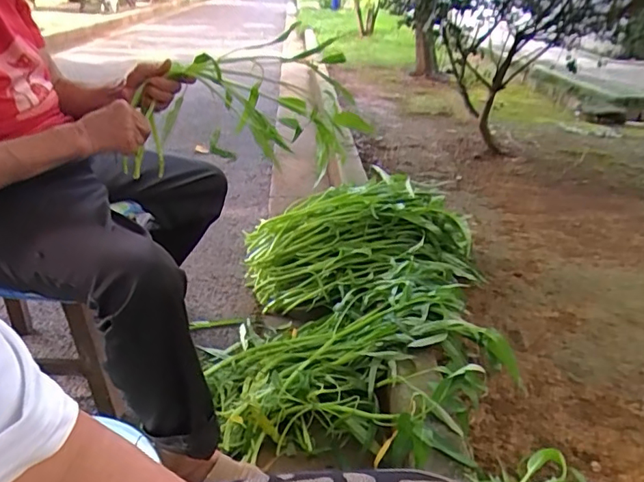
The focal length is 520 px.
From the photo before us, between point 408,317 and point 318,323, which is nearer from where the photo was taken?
point 408,317

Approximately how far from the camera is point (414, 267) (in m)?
1.112

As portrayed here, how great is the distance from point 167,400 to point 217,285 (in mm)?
682

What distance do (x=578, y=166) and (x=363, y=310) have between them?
4.155 feet

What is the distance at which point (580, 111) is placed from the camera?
2447 millimetres

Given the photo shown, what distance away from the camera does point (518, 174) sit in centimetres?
193.9

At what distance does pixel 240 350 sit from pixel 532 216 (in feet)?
3.503

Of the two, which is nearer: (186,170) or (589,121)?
(186,170)

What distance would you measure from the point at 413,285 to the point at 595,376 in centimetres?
39.0

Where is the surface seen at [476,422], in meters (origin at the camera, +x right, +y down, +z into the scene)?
(0.279, 0.327, 0.941)

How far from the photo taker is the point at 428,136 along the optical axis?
6.931ft

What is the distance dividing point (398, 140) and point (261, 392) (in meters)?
1.367

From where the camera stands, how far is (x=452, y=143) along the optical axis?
2.076 meters

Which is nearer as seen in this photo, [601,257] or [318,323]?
[318,323]

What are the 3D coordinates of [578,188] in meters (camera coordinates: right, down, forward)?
(0.893, -0.185, 1.821)

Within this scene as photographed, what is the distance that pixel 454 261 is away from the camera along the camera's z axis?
125.0cm

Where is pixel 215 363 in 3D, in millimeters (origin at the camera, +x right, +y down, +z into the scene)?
(-222, 256, 1091)

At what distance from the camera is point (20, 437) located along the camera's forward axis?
254mm

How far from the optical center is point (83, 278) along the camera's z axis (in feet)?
2.014

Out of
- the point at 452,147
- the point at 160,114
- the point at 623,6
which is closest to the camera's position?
the point at 160,114

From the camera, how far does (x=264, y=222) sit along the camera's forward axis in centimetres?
130.3

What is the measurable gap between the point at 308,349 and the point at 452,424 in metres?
0.351

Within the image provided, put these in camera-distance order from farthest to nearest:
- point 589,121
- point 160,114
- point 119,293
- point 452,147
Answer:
point 589,121 > point 452,147 > point 160,114 > point 119,293
